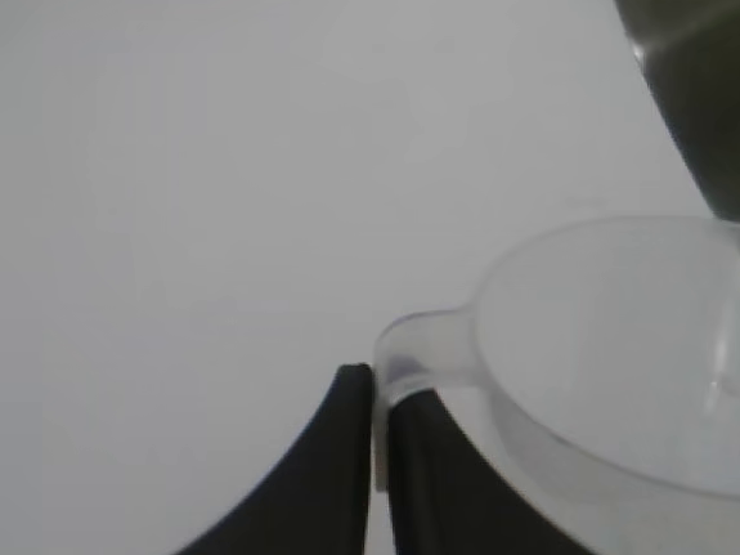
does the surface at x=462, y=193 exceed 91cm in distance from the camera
no
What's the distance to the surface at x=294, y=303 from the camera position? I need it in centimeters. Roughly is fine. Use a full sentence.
From the viewpoint of this photo, the surface at x=294, y=303 is 41cm away.
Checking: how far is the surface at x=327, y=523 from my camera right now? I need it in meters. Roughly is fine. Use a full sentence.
The depth of the surface at x=327, y=523 is 0.07m.
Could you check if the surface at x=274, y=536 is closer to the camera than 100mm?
yes
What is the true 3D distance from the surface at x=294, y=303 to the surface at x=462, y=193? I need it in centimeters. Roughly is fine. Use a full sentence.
Between the surface at x=294, y=303 and the surface at x=462, y=193, the distance is 13cm.
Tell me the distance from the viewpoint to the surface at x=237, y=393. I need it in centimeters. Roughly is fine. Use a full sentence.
In camera coordinates, the surface at x=237, y=393 has a depth of 39cm.
